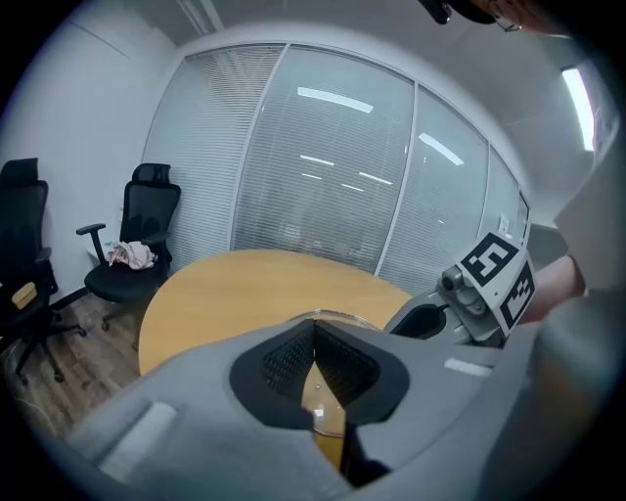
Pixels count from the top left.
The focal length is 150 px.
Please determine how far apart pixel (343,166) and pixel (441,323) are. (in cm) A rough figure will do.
99 centimeters.

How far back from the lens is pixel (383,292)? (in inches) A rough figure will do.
25 inches.

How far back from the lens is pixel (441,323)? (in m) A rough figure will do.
0.12 meters.

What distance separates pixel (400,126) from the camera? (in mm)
822 millimeters.

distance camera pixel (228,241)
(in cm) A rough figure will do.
96 centimeters.

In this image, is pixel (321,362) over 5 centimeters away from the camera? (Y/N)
Y.

